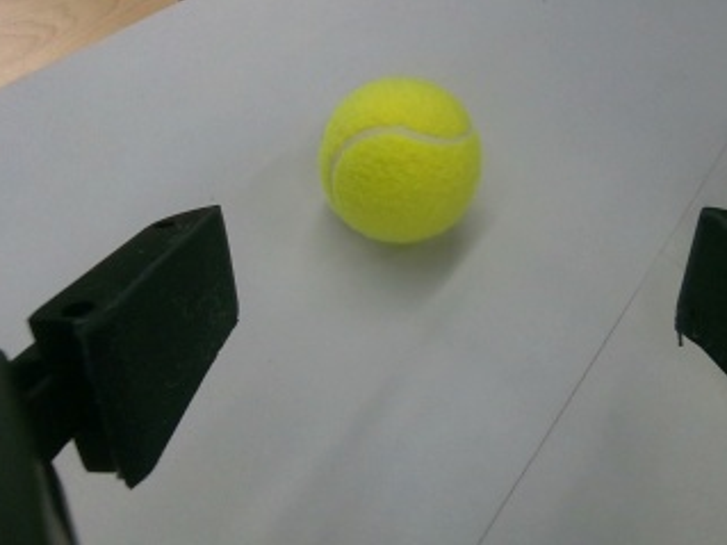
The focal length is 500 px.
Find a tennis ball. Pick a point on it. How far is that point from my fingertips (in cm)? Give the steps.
Where the fingertips would meet: at (447, 250), depth ≈ 10.8 cm
Tennis ball: at (399, 140), depth ≈ 17.3 cm
Ahead = object depth - fingertip depth = 17.3 - 10.8 = 6.5 cm
Right of the fingertips ≈ -1.4 cm
Down from the fingertips ≈ -4.1 cm
Straight-line distance = √(ahead² + right² + down²) = √(6.5² + (-1.4)² + (-4.1)²) = 7.8 cm
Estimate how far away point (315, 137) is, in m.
0.251
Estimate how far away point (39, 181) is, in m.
0.218
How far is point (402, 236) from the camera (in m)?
0.194
